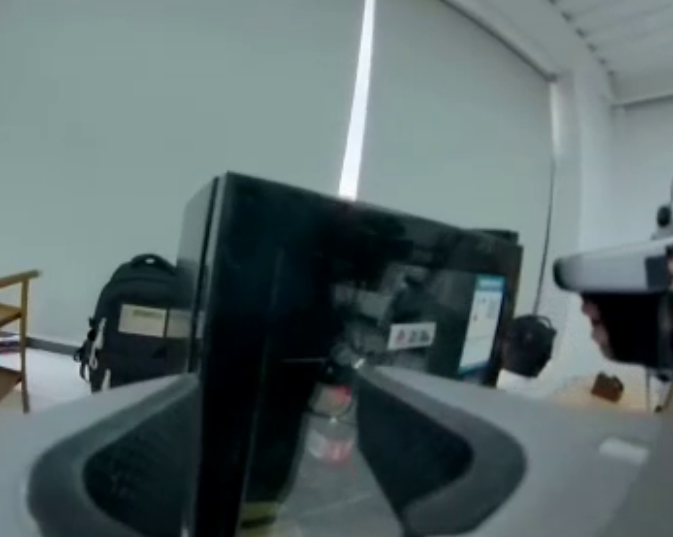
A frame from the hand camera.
The spot at pixel (404, 190) or the spot at pixel (41, 68): which one is nearer the camera? Reply in plain English.
The spot at pixel (41, 68) is nearer.
Quick one: depth of the spot at pixel (433, 227) in centimeters? Reply in plain English.
It's 27.8 cm away.
What's the z-distance of the spot at pixel (35, 330) from the camera in centimeters? Reply in plain English.
Approximately 77.1 cm.
